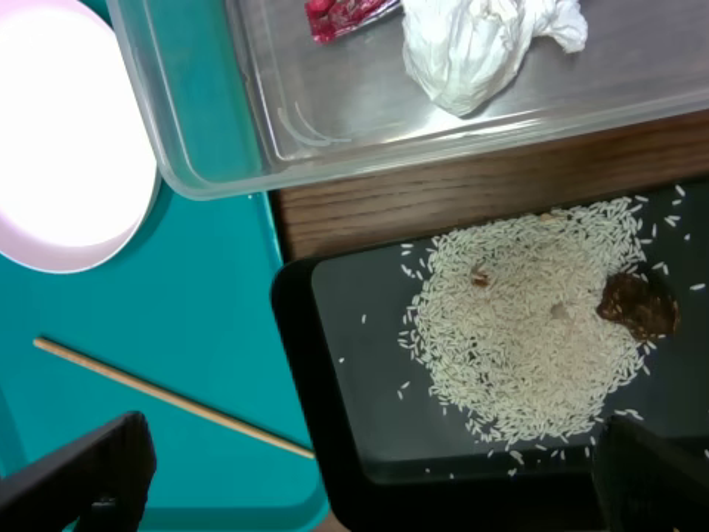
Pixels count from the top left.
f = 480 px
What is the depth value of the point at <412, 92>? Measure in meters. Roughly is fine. 0.27 m.
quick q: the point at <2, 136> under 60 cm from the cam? Yes.
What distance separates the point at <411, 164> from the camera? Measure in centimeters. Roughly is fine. 28 cm.
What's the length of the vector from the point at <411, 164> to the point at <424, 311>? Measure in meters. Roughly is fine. 0.09 m.
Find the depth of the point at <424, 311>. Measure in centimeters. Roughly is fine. 30 cm.
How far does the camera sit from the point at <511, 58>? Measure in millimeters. 223 mm.
